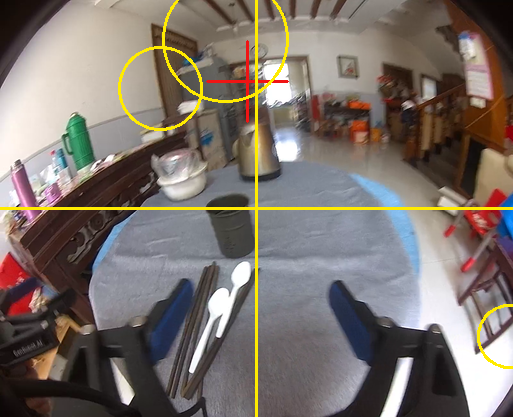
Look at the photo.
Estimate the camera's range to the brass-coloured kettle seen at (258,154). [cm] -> I'd estimate 61.3 cm.
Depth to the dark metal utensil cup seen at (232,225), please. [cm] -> 33.3 cm or so.
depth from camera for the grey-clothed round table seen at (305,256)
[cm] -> Maybe 35.2 cm.
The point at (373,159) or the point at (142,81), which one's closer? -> The nearer one is the point at (142,81).
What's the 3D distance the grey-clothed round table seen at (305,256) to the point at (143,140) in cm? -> Estimated: 201.6 cm.
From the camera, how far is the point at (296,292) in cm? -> Looks like 29.2 cm.
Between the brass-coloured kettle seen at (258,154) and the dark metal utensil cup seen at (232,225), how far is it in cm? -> Looks like 36.6 cm.
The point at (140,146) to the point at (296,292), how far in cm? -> Somewhere around 91.3 cm.
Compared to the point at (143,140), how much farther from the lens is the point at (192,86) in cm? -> Around 68.7 cm, I think.
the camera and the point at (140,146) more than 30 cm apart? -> yes
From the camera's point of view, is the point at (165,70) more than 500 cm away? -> no
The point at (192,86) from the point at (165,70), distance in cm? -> Best guess: 50.9 cm.
